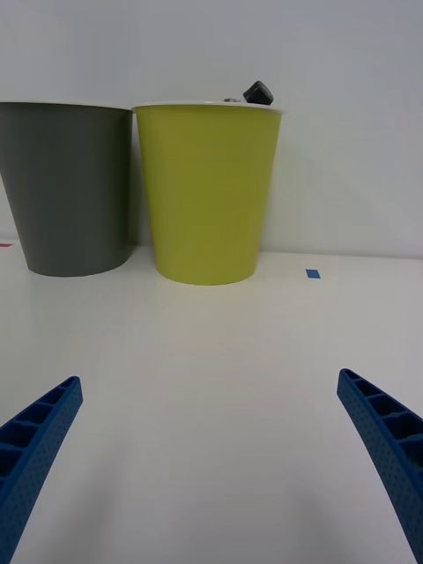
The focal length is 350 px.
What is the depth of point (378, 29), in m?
0.482
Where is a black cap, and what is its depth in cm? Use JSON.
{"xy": [259, 92], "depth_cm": 39.9}
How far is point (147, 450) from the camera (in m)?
0.231
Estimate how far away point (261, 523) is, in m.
0.189
